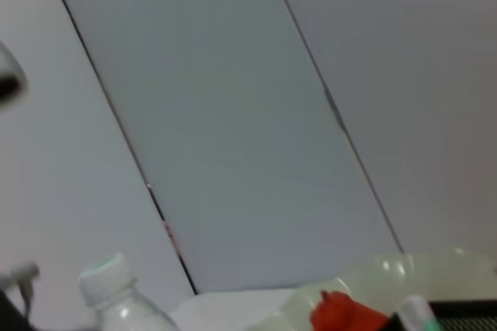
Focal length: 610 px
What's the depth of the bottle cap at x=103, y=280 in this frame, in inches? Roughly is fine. Looks like 14in.
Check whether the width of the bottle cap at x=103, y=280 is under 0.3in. nope
